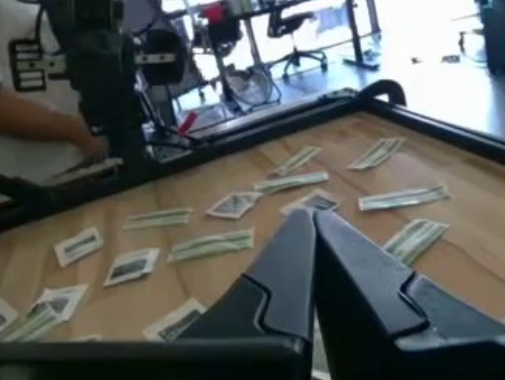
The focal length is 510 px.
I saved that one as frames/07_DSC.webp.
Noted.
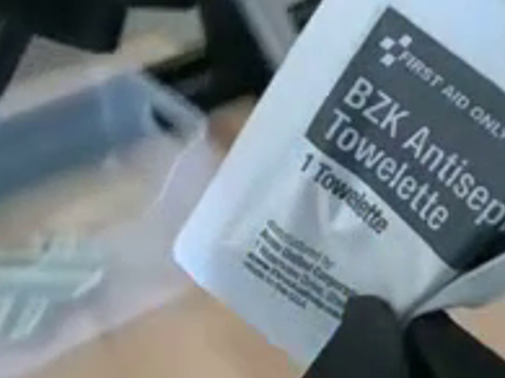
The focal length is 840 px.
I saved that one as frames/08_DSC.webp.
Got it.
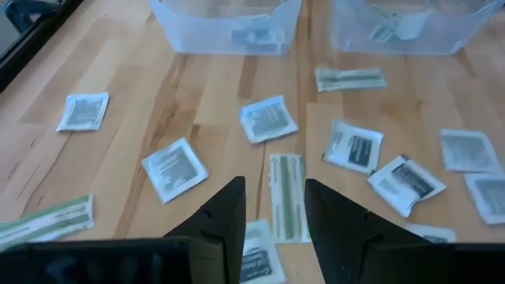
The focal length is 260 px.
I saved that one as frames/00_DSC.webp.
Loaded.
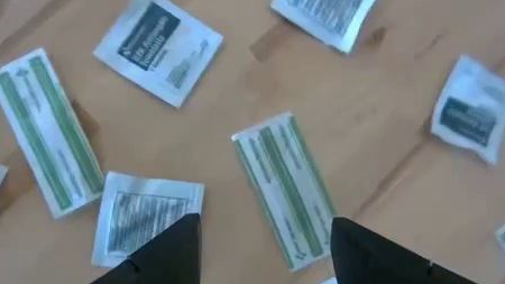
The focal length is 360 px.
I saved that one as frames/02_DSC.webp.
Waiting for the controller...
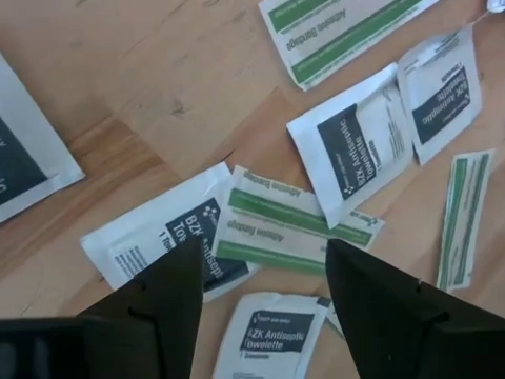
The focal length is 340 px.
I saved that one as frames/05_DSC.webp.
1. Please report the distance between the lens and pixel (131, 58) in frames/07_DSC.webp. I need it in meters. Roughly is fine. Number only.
0.6
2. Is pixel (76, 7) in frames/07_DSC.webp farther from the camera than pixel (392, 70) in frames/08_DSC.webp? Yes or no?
yes
